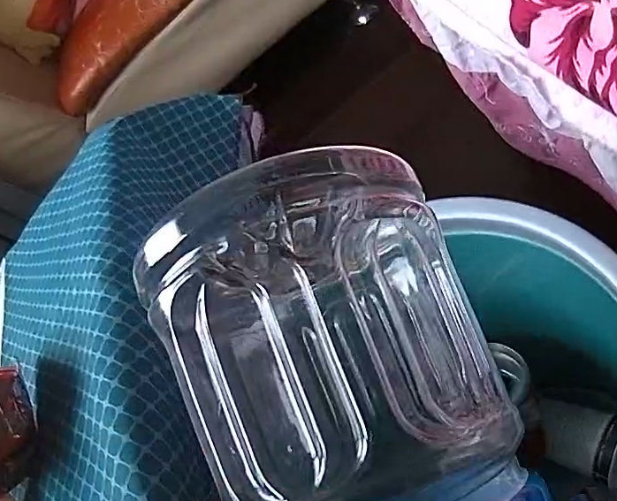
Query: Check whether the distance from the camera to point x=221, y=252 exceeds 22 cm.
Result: no
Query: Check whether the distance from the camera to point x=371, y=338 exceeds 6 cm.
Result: yes
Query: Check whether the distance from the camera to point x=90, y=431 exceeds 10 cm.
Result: yes
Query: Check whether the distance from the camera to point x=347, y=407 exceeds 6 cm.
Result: yes
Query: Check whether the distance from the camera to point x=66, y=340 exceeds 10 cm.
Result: yes
